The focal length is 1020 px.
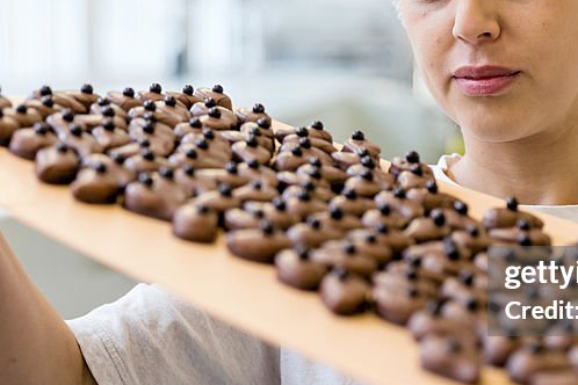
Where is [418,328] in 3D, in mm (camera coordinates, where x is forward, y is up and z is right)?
(776, -104, 99)

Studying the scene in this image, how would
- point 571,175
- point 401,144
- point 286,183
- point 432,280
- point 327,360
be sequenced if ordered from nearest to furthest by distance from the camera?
point 327,360 < point 432,280 < point 286,183 < point 571,175 < point 401,144

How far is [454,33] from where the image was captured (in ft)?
3.94

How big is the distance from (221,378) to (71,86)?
416 centimetres

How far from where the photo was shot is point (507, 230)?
96 centimetres

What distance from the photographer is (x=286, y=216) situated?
0.93 meters

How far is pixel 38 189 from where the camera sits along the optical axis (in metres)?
0.95

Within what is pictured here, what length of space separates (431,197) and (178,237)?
269 millimetres

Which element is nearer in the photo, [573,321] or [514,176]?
[573,321]

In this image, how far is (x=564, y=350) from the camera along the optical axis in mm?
764

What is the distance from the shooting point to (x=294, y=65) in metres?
11.7

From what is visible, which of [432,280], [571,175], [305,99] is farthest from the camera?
[305,99]

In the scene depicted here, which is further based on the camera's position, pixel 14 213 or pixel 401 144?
pixel 401 144

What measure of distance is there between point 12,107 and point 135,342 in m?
0.35

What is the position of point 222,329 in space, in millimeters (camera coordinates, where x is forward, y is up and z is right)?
(1324, -177, -85)

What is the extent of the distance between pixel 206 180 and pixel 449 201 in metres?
0.25

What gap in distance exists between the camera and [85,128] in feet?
3.49

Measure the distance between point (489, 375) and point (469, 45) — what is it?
0.57 meters

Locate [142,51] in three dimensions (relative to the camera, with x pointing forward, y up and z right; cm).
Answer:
(911, 125, -130)

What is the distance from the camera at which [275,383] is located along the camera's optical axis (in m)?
1.39

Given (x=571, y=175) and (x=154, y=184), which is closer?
(x=154, y=184)

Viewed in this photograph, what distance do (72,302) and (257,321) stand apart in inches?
49.4

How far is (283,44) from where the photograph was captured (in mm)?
11619
